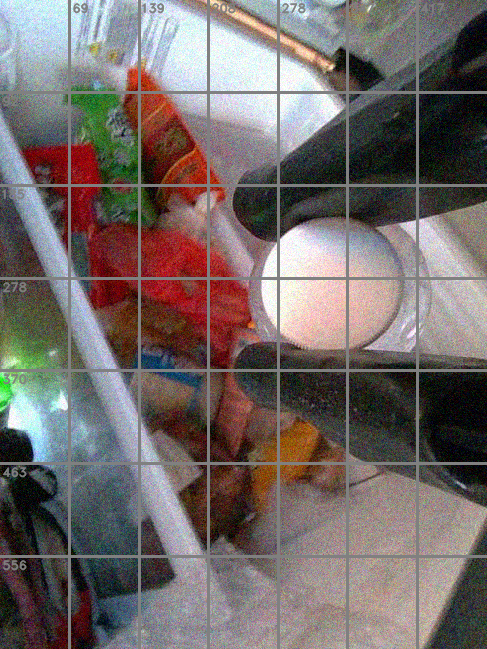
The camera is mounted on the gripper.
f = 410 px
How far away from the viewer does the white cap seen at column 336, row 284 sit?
~0.083 m
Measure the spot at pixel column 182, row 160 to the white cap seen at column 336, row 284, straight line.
~0.442 m
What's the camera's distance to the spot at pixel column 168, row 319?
~0.454 m
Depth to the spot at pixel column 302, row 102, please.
~0.668 m
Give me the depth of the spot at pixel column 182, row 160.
~0.478 m
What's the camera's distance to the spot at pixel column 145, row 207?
~0.441 m
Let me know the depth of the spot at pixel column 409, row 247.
~0.098 m
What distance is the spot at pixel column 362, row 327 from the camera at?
~0.082 m
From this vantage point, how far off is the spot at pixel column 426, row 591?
~0.220 m
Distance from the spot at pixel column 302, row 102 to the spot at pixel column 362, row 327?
~0.690 m
